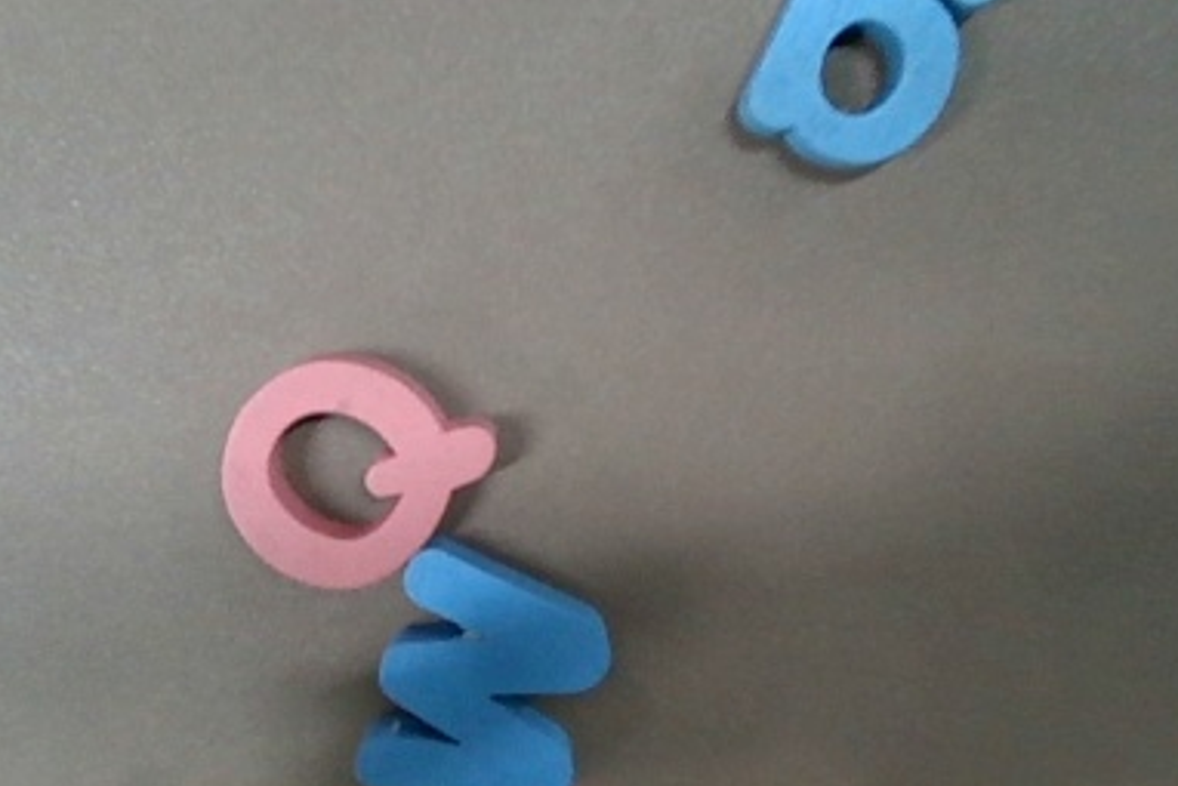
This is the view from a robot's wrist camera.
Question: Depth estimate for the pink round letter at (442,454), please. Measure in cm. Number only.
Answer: 16.5

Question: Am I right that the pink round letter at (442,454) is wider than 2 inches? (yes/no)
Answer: No.

